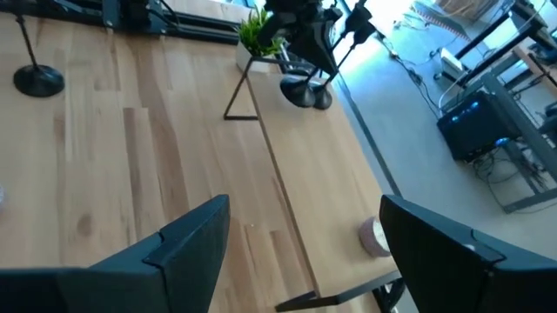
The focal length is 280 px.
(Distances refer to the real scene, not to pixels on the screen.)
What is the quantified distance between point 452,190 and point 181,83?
246.9 centimetres

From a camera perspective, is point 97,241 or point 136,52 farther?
point 136,52

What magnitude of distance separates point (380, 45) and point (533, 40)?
137.1 centimetres

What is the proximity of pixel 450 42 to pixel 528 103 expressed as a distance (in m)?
1.75

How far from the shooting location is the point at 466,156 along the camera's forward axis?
8.629ft

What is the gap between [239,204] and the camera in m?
0.55

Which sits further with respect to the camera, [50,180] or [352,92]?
[352,92]

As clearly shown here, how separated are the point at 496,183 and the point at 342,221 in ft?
9.69

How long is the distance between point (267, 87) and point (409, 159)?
84.27 inches

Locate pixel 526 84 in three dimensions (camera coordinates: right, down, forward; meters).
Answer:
(2.487, -0.741, 2.855)

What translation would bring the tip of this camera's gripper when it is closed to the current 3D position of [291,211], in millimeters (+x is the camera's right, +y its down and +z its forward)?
(0, 63, 307)

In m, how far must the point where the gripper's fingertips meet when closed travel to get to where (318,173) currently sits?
0.37

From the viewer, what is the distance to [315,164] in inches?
18.86

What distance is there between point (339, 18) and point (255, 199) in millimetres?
369

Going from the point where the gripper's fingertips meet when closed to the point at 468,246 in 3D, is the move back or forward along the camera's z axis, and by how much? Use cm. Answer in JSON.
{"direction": "back", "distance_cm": 4.4}

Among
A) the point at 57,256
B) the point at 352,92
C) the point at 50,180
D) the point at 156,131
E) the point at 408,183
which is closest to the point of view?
the point at 57,256

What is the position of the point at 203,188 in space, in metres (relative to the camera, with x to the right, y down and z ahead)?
(-0.152, 0.059, 0.530)

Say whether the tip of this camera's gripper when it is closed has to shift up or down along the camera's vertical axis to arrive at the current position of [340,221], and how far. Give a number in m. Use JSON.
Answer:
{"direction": "down", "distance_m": 0.083}

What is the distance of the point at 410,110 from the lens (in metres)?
2.77

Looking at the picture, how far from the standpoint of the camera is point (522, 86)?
287.9 centimetres

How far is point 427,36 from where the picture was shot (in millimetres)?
3927

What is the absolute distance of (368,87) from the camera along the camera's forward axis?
2.66 meters

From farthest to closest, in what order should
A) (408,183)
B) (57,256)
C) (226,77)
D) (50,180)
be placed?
(408,183) > (226,77) > (50,180) > (57,256)

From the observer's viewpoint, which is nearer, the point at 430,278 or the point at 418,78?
the point at 430,278

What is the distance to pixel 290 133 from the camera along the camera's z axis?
0.49 metres

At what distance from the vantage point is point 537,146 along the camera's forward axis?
2356mm

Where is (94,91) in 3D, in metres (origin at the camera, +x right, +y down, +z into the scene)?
(-0.361, -0.124, 0.531)
